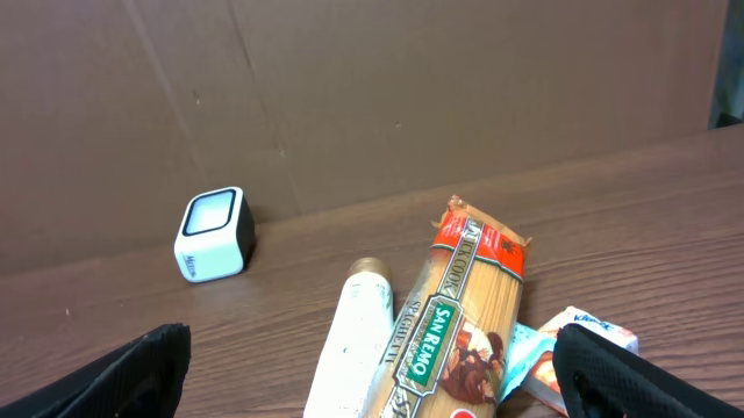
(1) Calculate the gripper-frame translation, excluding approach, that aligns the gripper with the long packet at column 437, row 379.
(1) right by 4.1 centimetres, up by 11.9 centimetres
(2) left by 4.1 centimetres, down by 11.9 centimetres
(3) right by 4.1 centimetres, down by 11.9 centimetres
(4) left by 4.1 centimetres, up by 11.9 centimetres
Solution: (3) right by 4.1 centimetres, down by 11.9 centimetres
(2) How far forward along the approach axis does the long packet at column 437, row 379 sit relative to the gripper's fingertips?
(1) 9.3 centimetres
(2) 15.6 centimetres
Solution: (1) 9.3 centimetres
